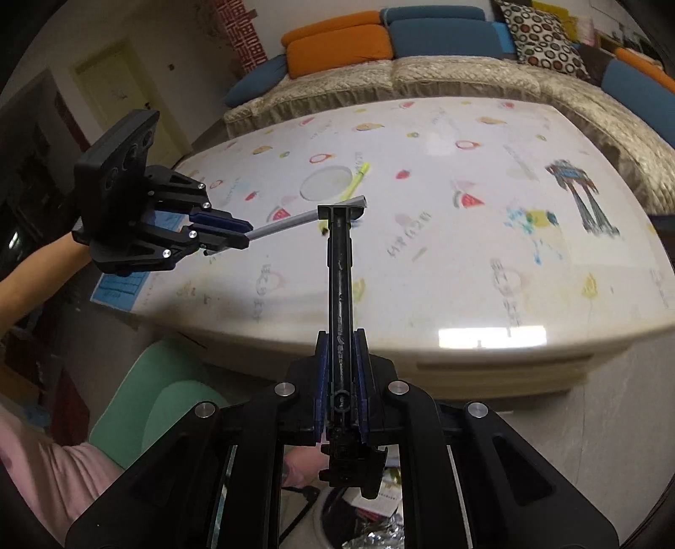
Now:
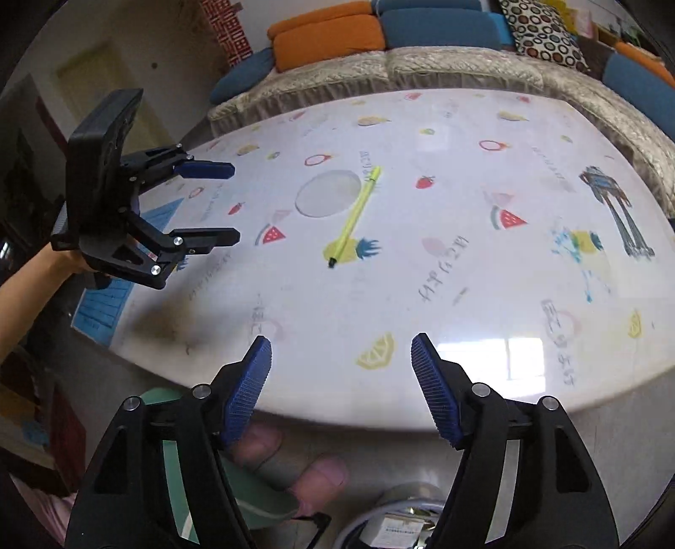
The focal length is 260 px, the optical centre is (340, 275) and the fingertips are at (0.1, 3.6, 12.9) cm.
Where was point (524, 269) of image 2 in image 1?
[476, 236]
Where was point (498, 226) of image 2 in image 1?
[458, 205]
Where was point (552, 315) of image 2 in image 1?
[499, 271]
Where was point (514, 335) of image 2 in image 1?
[463, 282]
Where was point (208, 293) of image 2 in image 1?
[225, 258]
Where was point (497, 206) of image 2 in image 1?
[460, 191]
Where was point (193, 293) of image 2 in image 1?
[213, 259]
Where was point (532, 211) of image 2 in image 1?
[491, 194]
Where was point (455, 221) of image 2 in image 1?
[423, 202]
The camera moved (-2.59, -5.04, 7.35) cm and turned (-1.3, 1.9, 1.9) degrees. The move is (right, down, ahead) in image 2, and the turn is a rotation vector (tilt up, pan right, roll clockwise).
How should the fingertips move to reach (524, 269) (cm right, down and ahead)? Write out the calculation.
Match in image 1: (476, 236)
Lens distortion: too large to triangulate
Depth by eye ≈ 20.0 cm
Right of the camera ≈ 17.3 cm
Down from the camera ≈ -0.5 cm
Offset = (right, down, depth) − fingertips = (17.3, -0.5, 20.0) − (0.1, 3.6, 12.9) = (17.2, -4.1, 7.1) cm
Between the fingers? no
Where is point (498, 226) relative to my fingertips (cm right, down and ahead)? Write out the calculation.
Match in image 1: (458, 205)
Lens distortion: too large to triangulate
Depth by eye ≈ 23.2 cm
Right of the camera ≈ 16.5 cm
Down from the camera ≈ -5.1 cm
Offset = (right, down, depth) − fingertips = (16.5, -5.1, 23.2) − (0.1, 3.6, 12.9) = (16.4, -8.7, 10.3) cm
Between the fingers? no
